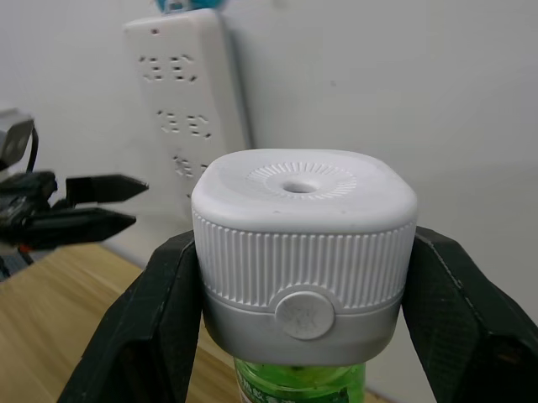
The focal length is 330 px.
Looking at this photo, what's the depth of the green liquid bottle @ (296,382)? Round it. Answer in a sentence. In camera coordinates, the green liquid bottle @ (296,382) has a depth of 8 centimeters.
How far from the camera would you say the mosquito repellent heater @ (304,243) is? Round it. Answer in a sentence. The distance between the lens and the mosquito repellent heater @ (304,243) is 7 centimeters.
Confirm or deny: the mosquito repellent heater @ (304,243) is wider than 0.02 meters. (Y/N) Y
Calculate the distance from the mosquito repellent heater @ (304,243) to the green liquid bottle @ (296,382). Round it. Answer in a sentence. Measured point to point, the mosquito repellent heater @ (304,243) and the green liquid bottle @ (296,382) are 4 centimeters apart.
